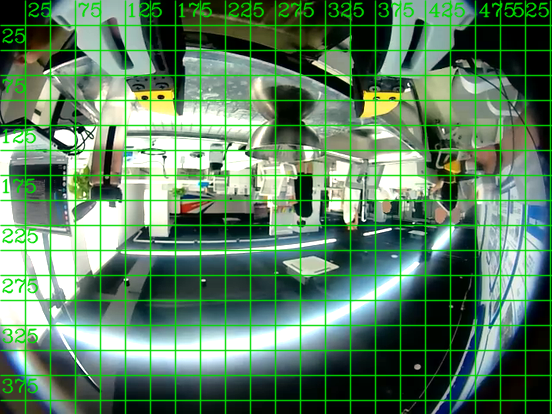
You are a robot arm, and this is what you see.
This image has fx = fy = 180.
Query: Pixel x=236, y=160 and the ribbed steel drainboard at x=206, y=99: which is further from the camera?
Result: Of pixel x=236, y=160 and the ribbed steel drainboard at x=206, y=99, the camera is farther from pixel x=236, y=160.
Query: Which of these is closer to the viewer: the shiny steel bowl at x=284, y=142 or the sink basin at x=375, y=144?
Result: Of the shiny steel bowl at x=284, y=142 and the sink basin at x=375, y=144, the lower depth value goes to the shiny steel bowl.
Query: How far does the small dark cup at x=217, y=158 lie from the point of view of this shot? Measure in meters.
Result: The small dark cup at x=217, y=158 appears at a camera distance of 0.83 m.
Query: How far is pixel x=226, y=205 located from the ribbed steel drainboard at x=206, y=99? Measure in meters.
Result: As the crow flies, pixel x=226, y=205 to the ribbed steel drainboard at x=206, y=99 is 4.93 m.
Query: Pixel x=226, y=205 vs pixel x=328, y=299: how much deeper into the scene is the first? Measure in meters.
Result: The depth of pixel x=226, y=205 exceeds that of pixel x=328, y=299 by 2.32 m.
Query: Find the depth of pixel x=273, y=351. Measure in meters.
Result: Pixel x=273, y=351 lies at roughly 1.69 m from the camera.
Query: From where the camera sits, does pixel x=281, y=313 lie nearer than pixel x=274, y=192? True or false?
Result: true
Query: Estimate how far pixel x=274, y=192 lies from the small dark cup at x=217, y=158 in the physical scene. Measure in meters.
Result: The 3D distance between the small dark cup at x=217, y=158 and pixel x=274, y=192 comes to 2.31 m.
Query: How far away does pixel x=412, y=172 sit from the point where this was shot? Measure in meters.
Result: From the lens, pixel x=412, y=172 is about 1.33 m away.
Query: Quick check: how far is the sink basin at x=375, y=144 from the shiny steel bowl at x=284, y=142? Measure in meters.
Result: The sink basin at x=375, y=144 and the shiny steel bowl at x=284, y=142 sit about 0.68 m from each other.
